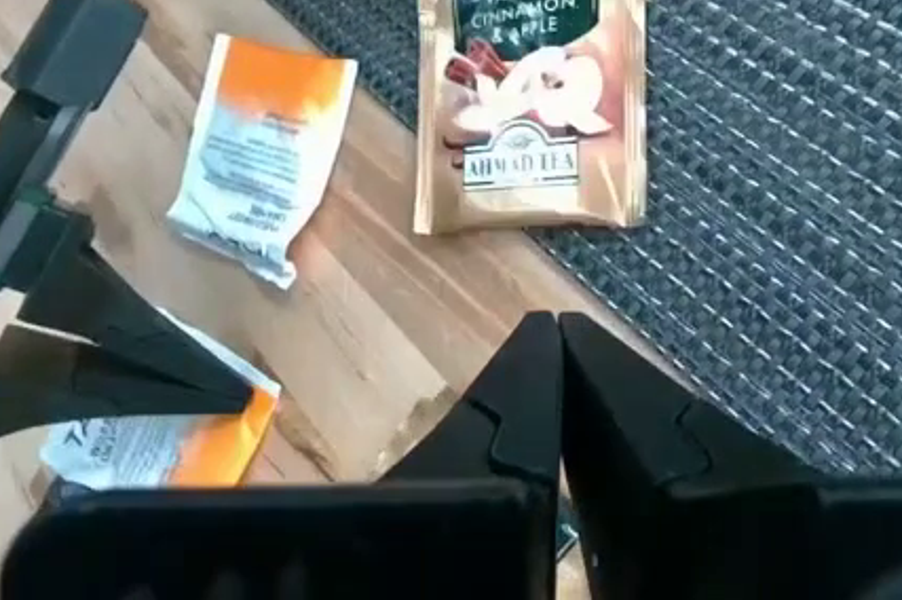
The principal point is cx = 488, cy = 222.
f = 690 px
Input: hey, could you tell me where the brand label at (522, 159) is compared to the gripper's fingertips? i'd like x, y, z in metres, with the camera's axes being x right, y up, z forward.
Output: (-0.004, 0.035, 0.070)
